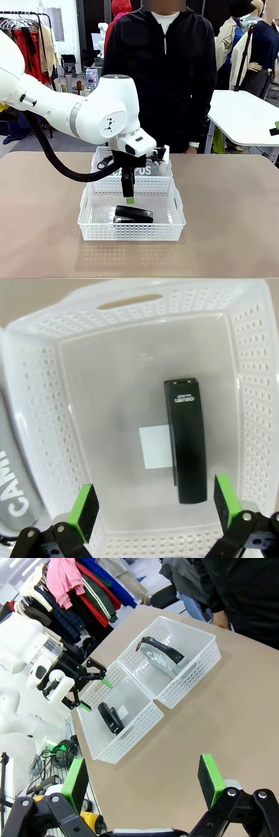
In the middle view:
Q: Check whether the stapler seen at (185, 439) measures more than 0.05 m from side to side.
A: no
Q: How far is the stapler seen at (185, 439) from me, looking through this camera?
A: around 7.1 in
